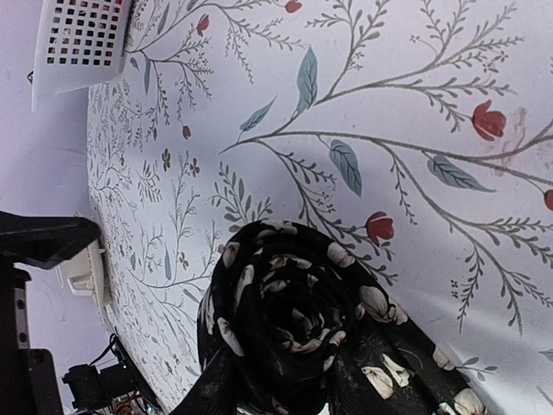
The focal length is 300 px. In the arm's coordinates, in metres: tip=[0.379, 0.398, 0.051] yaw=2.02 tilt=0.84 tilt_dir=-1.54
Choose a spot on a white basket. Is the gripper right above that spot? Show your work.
White basket: pixel (81, 32)
Going straight down, the gripper lands at: (281, 356)
Offset right in the image ≈ -0.251 m
Offset up in the image ≈ 0.216 m
Image right, in the arm's axes = (cos(yaw), sin(yaw)) = (cos(2.02), sin(2.02)) = (-0.434, 0.901)
Image up, in the arm's axes = (-sin(yaw), cos(yaw)) = (-0.901, -0.434)
Move = offset right * image right + offset up * image up = -0.251 * (-0.434, 0.901) + 0.216 * (-0.901, -0.434) = (-0.086, -0.320) m
New position = tip + move = (0.379, 0.398) + (-0.086, -0.320) = (0.293, 0.078) m
Length of the move = sqrt((-0.086)^2 + (-0.320)^2) = 0.331 m
Lined up (within 0.02 m)? 0.331 >= 0.02, so no
